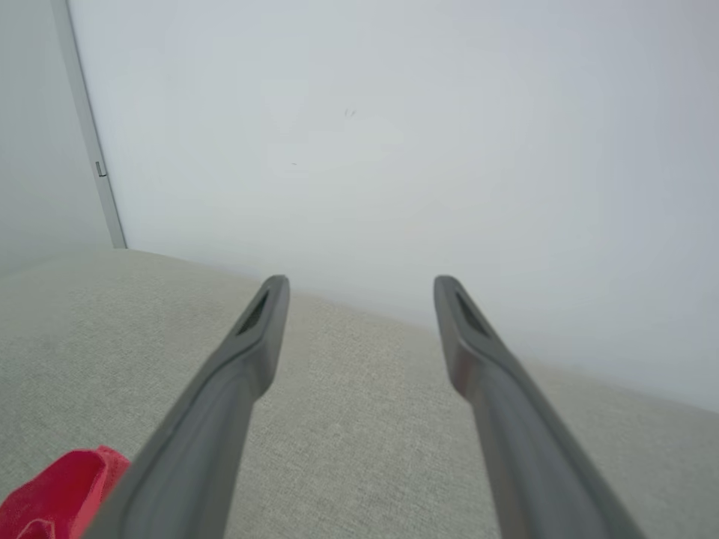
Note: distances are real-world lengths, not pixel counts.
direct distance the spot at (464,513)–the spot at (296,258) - 0.546 m
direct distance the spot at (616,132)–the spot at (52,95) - 1.038 m
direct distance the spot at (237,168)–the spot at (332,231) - 0.233 m
